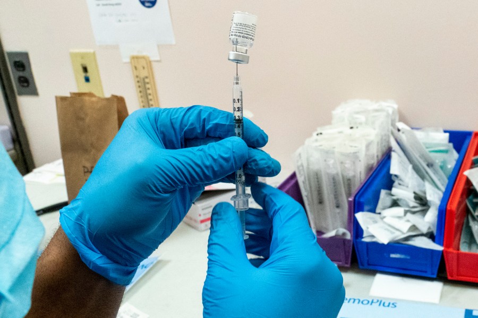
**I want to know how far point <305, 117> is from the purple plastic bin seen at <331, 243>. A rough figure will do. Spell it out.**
twenty-eight centimetres

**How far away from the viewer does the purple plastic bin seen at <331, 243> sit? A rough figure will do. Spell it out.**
seventy-five centimetres

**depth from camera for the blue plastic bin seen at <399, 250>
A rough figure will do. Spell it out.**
seventy-one centimetres

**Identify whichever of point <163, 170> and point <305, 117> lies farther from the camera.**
point <305, 117>

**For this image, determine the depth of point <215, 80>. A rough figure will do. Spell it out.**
one hundred three centimetres

